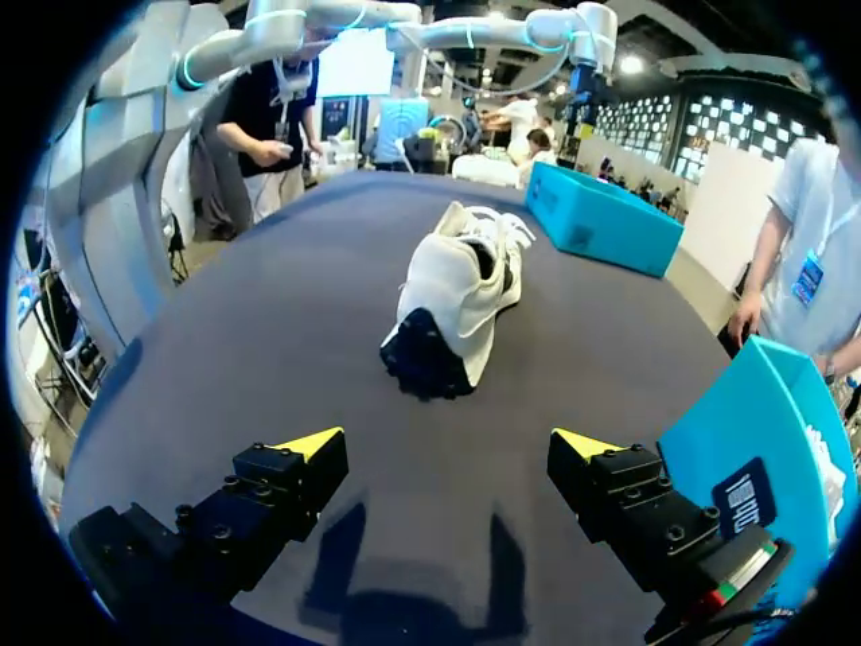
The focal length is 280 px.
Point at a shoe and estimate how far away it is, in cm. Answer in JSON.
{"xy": [464, 269], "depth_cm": 18.7}
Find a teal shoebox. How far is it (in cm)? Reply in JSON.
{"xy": [589, 218], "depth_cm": 46.4}
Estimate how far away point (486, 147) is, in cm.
276.3
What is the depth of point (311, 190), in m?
0.679
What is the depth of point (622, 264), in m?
0.519
